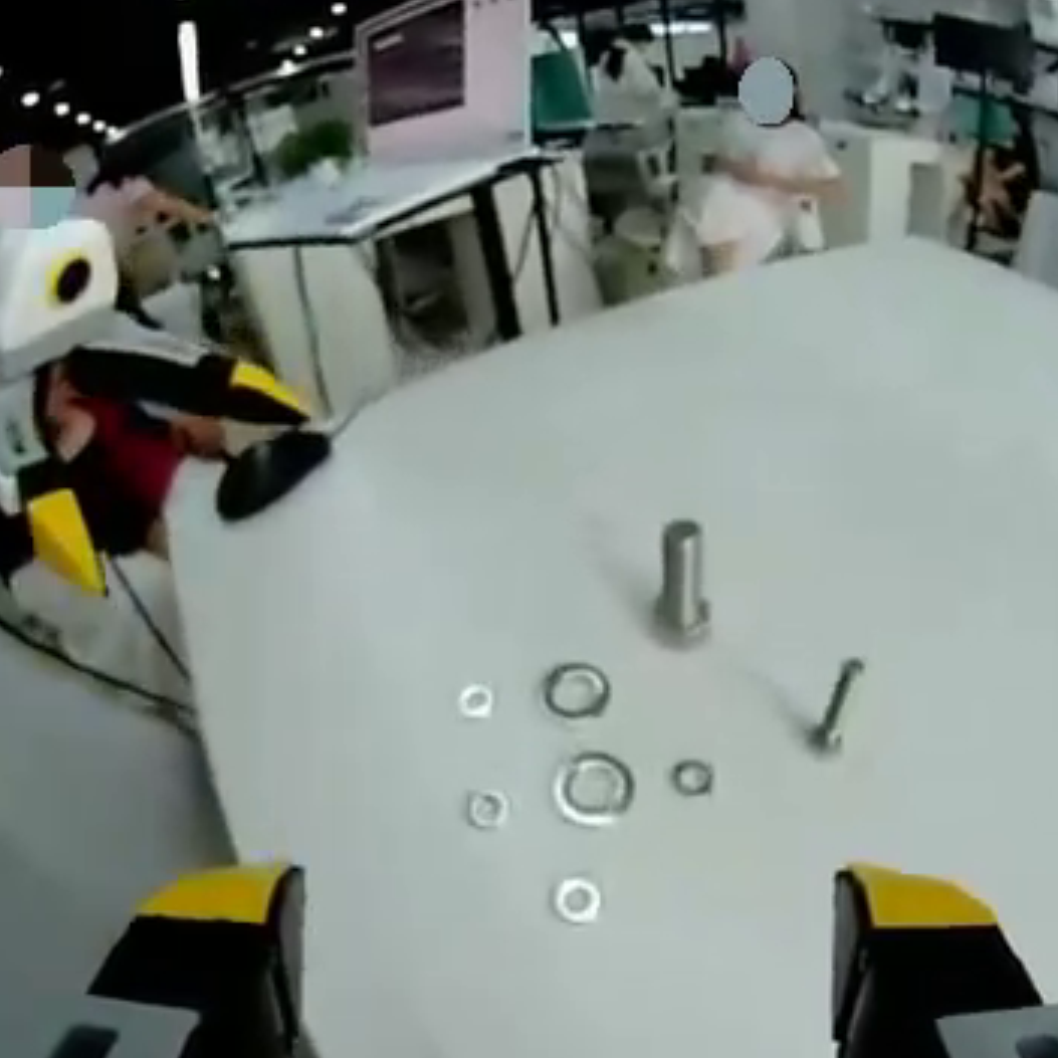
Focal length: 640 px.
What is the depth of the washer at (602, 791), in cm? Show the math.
Physical size ~ 3.4 cm
Endpoints: (555, 781), (631, 797)
Size in the image = sqrt((631 - 555)**2 + (797 - 781)**2) = 78 px
Distance from the camera = focal length * physical size / size in the image = 640 * 3.4 / 78 = 27.9 cm
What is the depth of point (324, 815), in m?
0.278
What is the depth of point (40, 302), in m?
0.197
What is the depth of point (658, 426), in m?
0.464
